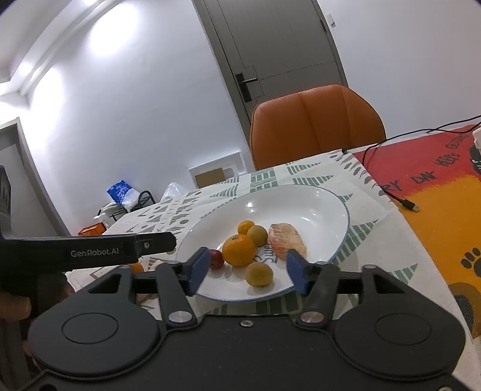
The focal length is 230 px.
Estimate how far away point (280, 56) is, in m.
1.391
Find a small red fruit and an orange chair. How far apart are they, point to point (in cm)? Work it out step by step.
Small red fruit: pixel (217, 259), depth ≈ 25.8 cm
Orange chair: pixel (316, 123), depth ≈ 73.5 cm
Offset across the image ≈ 43.7 cm
Depth offset = 73.5 − 25.8 = 47.7 cm
Distance = √(offset across the image² + depth offset²) = √(43.7² + 47.7²) = 64.7 cm
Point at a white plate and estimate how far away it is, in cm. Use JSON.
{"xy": [325, 207], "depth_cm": 25.9}
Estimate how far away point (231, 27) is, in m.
1.310
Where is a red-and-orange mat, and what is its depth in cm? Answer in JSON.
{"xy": [436, 186], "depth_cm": 24.7}
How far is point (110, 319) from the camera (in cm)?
4.8
